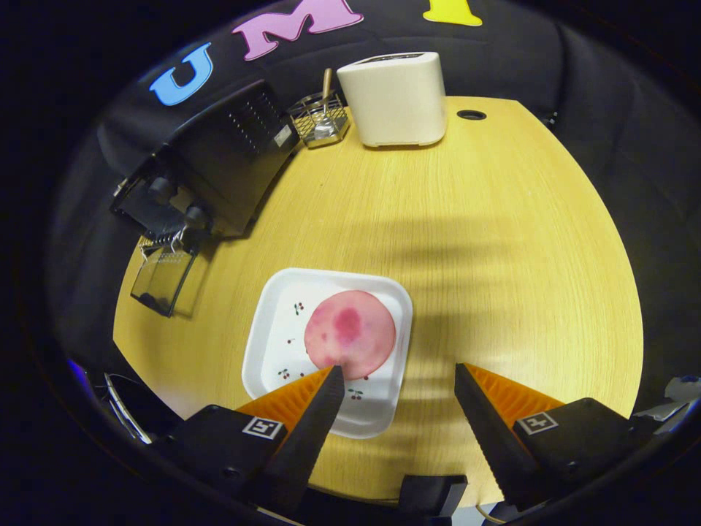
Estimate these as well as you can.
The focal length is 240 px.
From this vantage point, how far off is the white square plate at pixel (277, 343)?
Depth: 22.7 cm.
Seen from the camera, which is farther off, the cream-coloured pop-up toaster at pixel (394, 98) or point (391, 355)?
the cream-coloured pop-up toaster at pixel (394, 98)
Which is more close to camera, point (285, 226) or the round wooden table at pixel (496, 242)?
The round wooden table at pixel (496, 242) is nearer.
